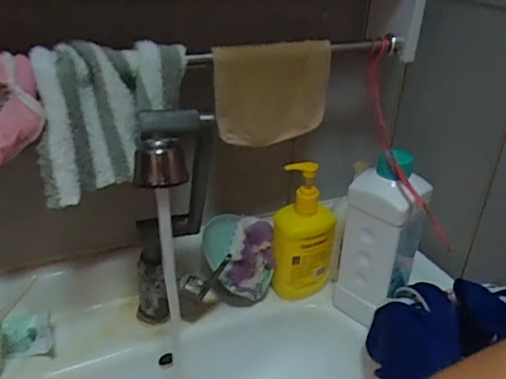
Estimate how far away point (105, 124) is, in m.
0.456
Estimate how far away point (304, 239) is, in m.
0.629
